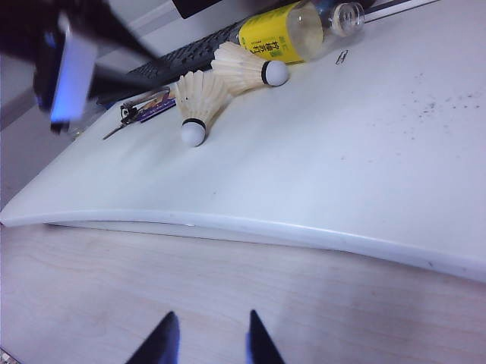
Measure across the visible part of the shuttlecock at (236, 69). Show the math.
Actual span ≈ 8.0 cm
Edge pixels: (213, 61), (277, 85)
Apparent span = √((277 - 213)² + (85 - 61)²) = 68 px
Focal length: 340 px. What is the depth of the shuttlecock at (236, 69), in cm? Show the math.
Depth = focal length · actual span / apparent span = 340 · 8.0 / 68 = 40.0 cm
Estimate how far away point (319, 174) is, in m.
0.246
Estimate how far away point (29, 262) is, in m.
0.503
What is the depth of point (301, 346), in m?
0.223
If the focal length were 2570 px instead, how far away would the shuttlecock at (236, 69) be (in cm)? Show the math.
Depth = focal length · actual span / apparent span = 2570 · 8.0 / 68 = 302.4 cm
